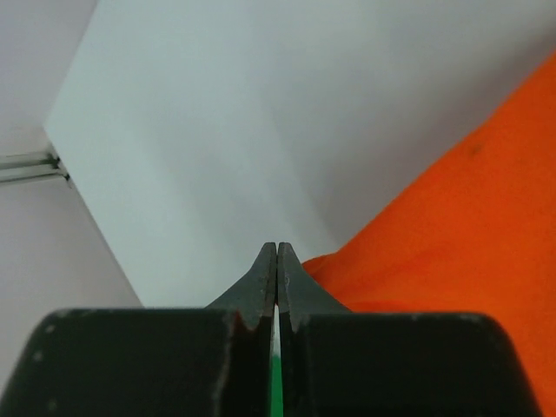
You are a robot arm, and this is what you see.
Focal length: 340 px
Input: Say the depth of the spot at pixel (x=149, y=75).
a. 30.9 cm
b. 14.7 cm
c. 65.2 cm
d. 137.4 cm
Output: a
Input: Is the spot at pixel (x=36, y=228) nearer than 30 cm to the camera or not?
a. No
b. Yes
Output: a
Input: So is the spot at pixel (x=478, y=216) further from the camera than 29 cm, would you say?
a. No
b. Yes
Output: a
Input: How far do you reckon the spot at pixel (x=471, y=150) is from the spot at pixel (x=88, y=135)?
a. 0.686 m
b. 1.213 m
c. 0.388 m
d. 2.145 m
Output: c
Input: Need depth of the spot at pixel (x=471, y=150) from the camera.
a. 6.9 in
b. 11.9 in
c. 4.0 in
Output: a
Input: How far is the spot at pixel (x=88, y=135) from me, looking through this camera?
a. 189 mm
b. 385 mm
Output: b
